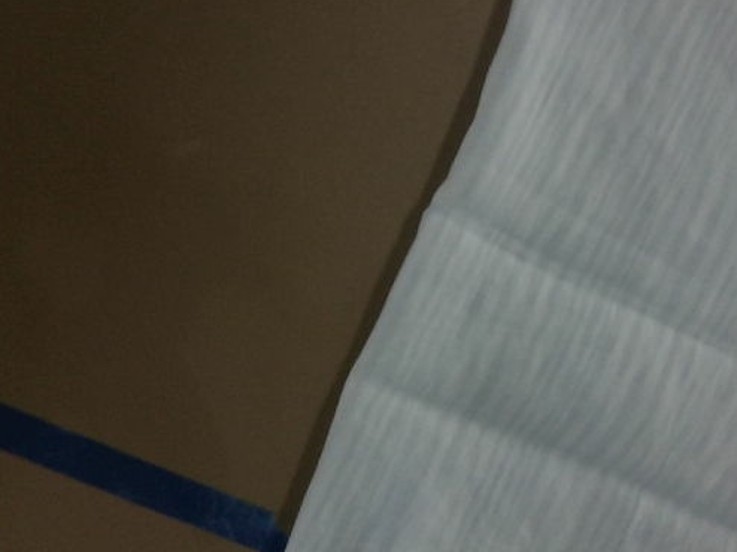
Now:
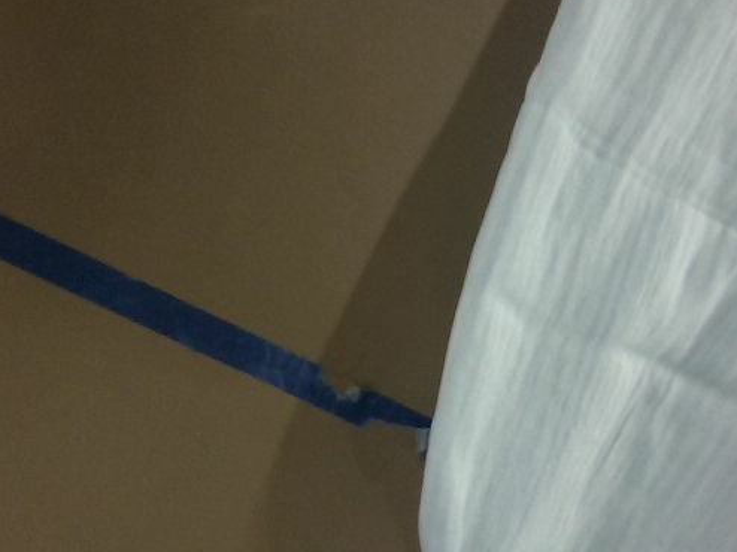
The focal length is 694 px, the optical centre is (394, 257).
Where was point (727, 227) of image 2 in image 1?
[679, 333]
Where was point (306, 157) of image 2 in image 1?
[242, 294]
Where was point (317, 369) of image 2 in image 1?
[268, 516]
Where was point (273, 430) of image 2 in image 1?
out of view
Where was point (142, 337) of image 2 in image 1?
[79, 494]
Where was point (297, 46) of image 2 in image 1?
[227, 184]
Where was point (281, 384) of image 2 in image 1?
[227, 531]
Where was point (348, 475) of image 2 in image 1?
out of view
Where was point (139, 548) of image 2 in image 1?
out of view
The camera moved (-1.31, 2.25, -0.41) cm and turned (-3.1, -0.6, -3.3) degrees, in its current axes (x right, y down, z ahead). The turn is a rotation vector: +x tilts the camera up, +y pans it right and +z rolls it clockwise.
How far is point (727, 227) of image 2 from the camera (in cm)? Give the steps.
In image 1: (679, 333)
Lens distortion: small
With the camera's turn undone = (679, 333) rotated by (3.1, 0.6, 3.3) degrees = (682, 312)
Disparity in y = 312 - 227 = 85 px
Pixels from centre = 312 - 257 = 55 px
Depth = (focal length * move down - pixels from centre * move ahead) / disparity = (694 * 2.25 - 55 * (-0.41)) / 85 = (1561.5 - (-22.55)) / 85 = 1584.05 / 85 = 18.6 cm
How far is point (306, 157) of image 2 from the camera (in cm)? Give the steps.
In image 1: (242, 294)
Lens distortion: small
With the camera's turn undone = (242, 294) rotated by (3.1, 0.6, 3.3) degrees = (249, 248)
Disparity in y = 248 - 157 = 91 px
Pixels from centre = 248 - 257 = -9 px
Depth = (focal length * move down - pixels from centre * move ahead) / disparity = (694 * 2.25 - (-9) * (-0.41)) / 91 = (1561.5 - 3.69) / 91 = 1557.81 / 91 = 17.1 cm
